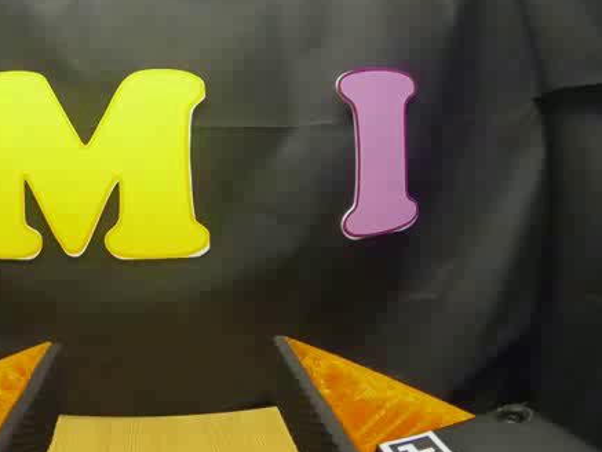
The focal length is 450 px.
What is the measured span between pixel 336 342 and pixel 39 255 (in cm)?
51.1

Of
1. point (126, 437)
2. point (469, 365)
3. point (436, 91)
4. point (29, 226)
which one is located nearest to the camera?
point (29, 226)

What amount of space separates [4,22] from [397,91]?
0.654m

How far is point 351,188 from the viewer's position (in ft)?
2.284

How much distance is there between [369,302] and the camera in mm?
753

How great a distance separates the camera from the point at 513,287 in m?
0.845

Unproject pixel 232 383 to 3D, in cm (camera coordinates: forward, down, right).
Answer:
(71.4, 31.1, -9.9)

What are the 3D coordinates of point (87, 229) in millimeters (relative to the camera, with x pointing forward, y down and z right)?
(564, 13, -294)

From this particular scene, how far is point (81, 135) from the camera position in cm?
54.8

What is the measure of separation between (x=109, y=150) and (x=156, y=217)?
0.126 metres

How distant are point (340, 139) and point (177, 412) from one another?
1.941 ft

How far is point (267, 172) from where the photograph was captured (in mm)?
647

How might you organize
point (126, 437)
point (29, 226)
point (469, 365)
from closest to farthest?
point (29, 226), point (126, 437), point (469, 365)

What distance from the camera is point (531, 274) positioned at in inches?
33.59

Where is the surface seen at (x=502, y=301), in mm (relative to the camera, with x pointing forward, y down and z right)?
(845, 190, 428)

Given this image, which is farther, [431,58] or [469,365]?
[469,365]

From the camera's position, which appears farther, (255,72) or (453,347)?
(453,347)

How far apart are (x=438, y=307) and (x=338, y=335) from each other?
205 mm

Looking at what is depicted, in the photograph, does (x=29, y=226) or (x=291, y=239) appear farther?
(x=291, y=239)

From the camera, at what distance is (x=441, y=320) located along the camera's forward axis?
81.2 centimetres

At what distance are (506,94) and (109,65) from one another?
2.485ft

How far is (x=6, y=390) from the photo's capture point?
0.100 metres

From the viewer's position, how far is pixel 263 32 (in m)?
0.643
